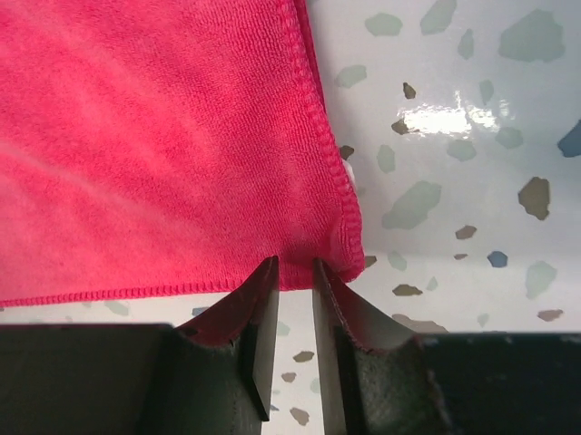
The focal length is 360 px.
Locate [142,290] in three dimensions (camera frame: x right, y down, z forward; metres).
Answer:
(-0.083, 0.036, 0.189)

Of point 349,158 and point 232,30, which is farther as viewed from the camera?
point 349,158

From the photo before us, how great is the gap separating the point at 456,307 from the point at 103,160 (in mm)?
176

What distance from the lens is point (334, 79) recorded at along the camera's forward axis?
0.126 m

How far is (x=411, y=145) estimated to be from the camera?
135 millimetres

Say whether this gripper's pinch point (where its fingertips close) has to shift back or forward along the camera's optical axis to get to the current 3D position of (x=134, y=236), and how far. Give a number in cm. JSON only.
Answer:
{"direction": "forward", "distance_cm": 2.4}

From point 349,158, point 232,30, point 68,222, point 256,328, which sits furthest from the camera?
point 68,222

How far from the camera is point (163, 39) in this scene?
125 mm

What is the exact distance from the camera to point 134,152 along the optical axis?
0.491 feet

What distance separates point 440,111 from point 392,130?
0.058 feet

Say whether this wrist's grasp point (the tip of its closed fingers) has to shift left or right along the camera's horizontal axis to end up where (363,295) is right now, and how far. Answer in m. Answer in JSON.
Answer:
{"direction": "right", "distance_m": 0.034}

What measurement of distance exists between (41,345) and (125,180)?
0.449 ft

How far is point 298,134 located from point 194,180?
0.162 feet

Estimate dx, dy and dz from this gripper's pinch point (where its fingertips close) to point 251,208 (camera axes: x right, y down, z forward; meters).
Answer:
(-0.019, -0.024, 0.005)

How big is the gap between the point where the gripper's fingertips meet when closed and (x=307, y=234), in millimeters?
15

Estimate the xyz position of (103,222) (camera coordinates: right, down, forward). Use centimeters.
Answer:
(-9.4, 0.0, 17.1)

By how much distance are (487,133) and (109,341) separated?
136 mm

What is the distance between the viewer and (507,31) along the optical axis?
0.365ft

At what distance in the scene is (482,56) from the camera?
11.6cm

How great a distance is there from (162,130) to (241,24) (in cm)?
5.2

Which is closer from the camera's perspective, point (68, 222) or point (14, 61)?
point (14, 61)

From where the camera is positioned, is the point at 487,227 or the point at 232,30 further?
the point at 487,227

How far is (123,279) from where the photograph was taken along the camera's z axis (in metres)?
0.188

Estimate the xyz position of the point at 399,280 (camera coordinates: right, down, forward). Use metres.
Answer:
(0.048, 0.027, 0.169)

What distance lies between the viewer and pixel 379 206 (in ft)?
0.493

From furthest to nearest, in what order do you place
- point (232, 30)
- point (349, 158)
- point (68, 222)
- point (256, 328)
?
point (68, 222) > point (349, 158) > point (232, 30) > point (256, 328)

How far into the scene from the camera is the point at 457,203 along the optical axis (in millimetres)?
144
